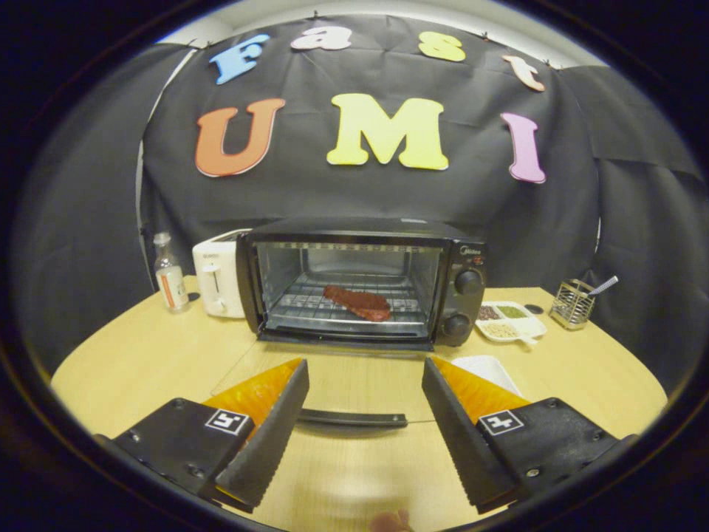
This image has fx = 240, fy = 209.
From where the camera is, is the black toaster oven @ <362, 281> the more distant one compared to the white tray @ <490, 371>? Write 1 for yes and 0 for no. 1
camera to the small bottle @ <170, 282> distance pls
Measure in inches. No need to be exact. About 15 inches.
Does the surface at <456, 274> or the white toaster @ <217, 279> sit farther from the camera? The more distant is the white toaster @ <217, 279>.
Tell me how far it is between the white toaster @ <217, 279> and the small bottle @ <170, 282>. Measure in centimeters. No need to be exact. 15 centimeters
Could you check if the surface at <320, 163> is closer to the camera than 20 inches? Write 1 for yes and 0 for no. 0
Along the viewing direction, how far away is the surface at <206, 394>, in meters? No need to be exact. Roughly 0.22 meters from the viewpoint.
